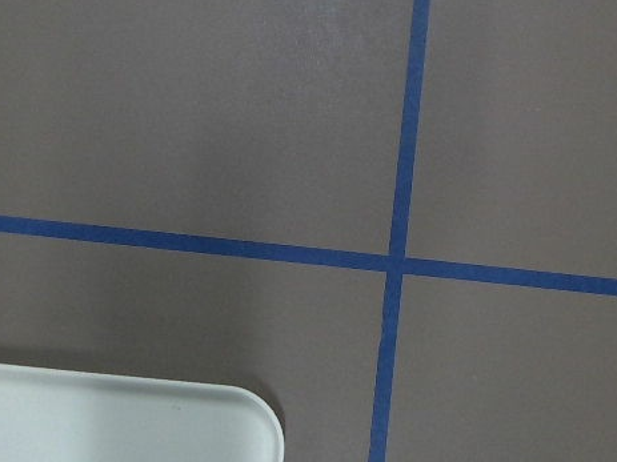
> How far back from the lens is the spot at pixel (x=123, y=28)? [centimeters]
38.0 cm
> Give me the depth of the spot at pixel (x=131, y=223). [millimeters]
371 mm
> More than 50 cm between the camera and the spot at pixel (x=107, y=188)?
nope
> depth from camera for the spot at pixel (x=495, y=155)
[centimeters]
37.8 cm
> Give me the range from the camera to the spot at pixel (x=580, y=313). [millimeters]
371 mm
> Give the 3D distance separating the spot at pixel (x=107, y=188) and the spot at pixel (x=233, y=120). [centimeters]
8.7 cm
